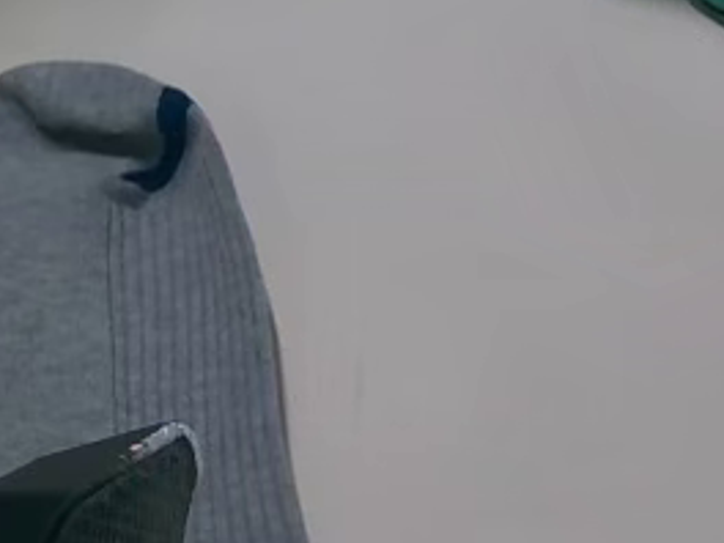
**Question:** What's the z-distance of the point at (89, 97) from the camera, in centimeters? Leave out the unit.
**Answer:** 29.0

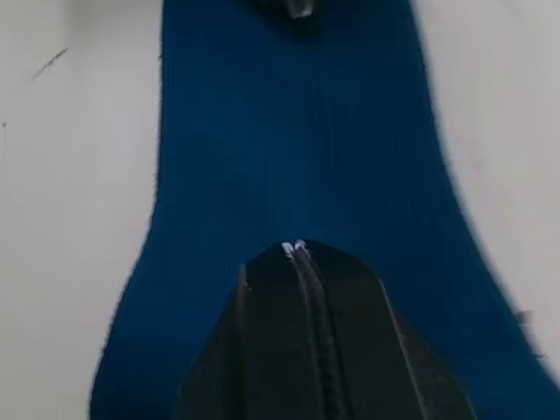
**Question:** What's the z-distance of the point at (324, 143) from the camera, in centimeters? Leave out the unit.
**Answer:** 15.5

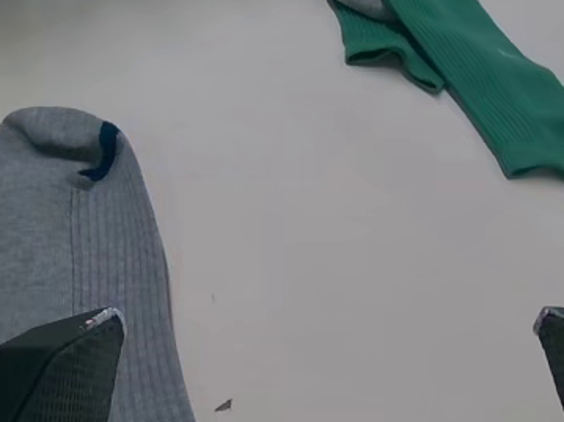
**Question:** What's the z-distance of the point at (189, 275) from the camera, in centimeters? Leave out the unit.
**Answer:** 25.5

